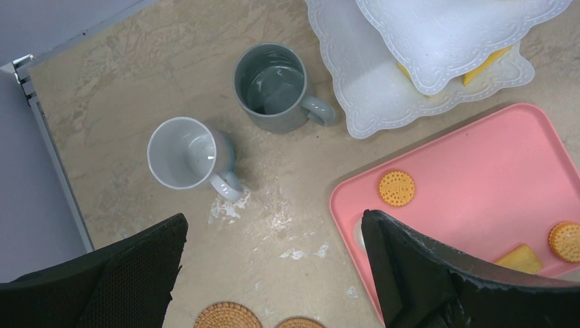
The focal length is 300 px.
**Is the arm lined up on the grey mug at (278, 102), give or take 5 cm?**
No

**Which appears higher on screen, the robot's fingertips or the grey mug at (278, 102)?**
The grey mug at (278, 102)

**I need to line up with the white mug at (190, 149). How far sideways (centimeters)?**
Left 14.5 cm

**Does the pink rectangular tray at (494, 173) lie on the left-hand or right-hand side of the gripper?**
Right

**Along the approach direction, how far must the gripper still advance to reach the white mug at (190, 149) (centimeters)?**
22.8 cm

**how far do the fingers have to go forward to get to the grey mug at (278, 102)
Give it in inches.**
10.7 in

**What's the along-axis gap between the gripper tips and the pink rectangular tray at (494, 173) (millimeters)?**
173 mm

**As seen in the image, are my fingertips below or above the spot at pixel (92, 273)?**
Above

